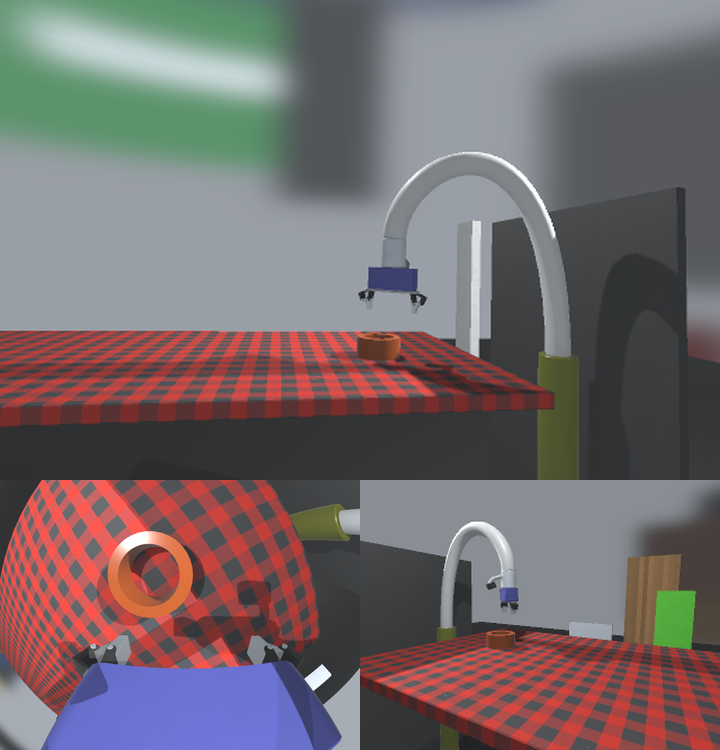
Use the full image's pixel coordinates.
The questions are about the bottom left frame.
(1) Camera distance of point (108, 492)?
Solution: around 15.1 centimeters
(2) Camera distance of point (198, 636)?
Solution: around 24.4 centimeters
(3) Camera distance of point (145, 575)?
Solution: around 20.6 centimeters
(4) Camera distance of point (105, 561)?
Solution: around 19.8 centimeters
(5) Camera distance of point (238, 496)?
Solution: around 15.2 centimeters
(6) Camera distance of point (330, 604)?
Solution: around 89.5 centimeters
